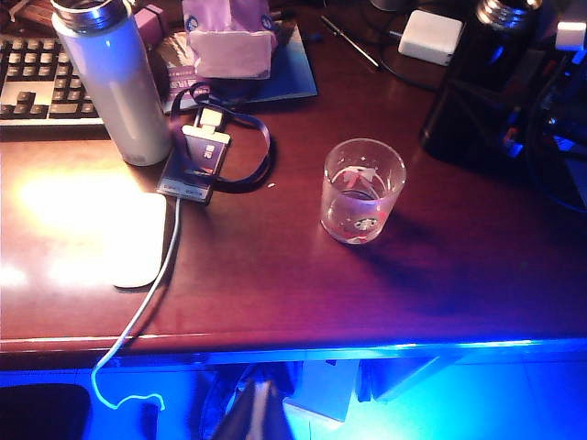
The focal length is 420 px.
camera distance difference pixel x=346, y=361 vs pixel x=202, y=227:
54.6 cm
range to the cup at x=362, y=192:
45.9 cm
pixel x=56, y=199 distance from lens:
47.9 cm
